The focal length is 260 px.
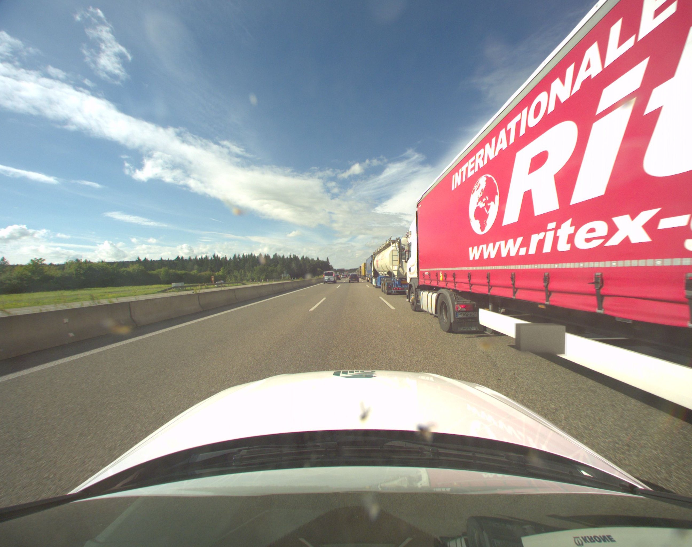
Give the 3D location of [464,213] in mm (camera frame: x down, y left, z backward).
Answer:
(-1173, -2311, -5252)

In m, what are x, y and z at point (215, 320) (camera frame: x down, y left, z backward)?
(1.64, 4.68, -8.95)

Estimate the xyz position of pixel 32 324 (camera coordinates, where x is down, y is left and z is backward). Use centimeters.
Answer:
(111, 683, -555)

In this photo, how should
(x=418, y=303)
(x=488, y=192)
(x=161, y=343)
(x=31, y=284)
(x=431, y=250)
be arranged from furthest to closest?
(x=31, y=284) > (x=418, y=303) > (x=431, y=250) > (x=161, y=343) > (x=488, y=192)

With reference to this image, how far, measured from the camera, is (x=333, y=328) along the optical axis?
7279 millimetres

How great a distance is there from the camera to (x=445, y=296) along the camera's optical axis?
6524 mm

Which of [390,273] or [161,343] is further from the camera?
[390,273]

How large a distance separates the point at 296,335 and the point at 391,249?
11.0m

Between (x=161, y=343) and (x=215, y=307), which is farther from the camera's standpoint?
(x=215, y=307)

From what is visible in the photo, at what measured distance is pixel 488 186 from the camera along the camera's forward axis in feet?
14.3

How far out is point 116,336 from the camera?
6.71m

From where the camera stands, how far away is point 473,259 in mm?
4894

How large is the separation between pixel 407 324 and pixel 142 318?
8404 millimetres

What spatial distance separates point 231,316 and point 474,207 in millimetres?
8686

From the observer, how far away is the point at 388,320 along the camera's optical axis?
821 cm

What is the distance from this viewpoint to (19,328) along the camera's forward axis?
5.34 meters

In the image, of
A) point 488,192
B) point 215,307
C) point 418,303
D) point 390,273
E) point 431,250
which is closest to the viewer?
point 488,192

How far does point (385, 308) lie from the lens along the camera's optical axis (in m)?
11.0

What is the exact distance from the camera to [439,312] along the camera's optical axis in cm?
697

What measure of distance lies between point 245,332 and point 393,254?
11119 mm

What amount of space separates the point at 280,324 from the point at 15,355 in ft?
17.3

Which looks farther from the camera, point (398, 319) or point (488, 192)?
point (398, 319)

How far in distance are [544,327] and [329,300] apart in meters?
10.8
